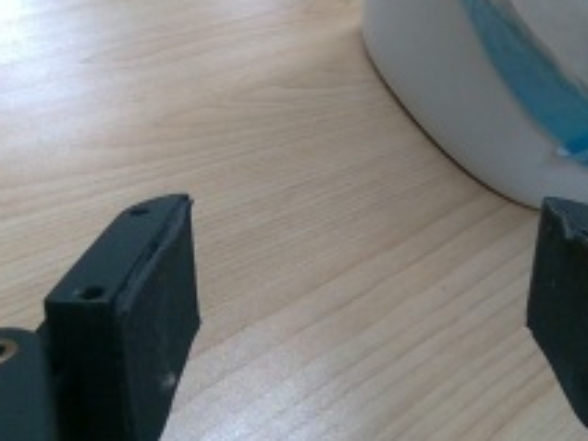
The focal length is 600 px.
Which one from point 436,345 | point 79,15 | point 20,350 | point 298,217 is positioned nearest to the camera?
point 20,350

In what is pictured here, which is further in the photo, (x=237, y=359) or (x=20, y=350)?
(x=237, y=359)

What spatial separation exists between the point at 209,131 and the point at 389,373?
13.0 centimetres

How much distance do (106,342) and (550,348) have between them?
73mm

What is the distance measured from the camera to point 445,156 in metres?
0.269

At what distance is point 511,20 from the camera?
0.203 m

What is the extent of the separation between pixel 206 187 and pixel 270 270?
0.047m

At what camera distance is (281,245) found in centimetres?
22.3

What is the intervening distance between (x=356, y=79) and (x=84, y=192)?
0.143m

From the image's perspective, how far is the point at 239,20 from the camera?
324mm

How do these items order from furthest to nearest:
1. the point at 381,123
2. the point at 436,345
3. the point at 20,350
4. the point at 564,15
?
the point at 381,123 > the point at 436,345 > the point at 564,15 > the point at 20,350

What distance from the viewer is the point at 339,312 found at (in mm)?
206

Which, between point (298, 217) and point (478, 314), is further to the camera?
point (298, 217)

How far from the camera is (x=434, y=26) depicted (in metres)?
0.246

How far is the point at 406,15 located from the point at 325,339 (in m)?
0.150

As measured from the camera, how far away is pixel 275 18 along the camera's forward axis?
331mm

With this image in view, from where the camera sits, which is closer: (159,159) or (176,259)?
(176,259)

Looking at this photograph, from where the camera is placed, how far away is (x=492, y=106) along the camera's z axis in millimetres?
232

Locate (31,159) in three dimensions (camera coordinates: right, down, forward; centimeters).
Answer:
(-10.1, -2.3, 23.9)

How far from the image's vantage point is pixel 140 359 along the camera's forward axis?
82 millimetres

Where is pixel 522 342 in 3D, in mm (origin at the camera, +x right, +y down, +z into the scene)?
(80, 43, 205)

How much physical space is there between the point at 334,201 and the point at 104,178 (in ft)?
0.293

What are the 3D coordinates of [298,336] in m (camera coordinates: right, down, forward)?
(0.002, 0.038, 0.197)
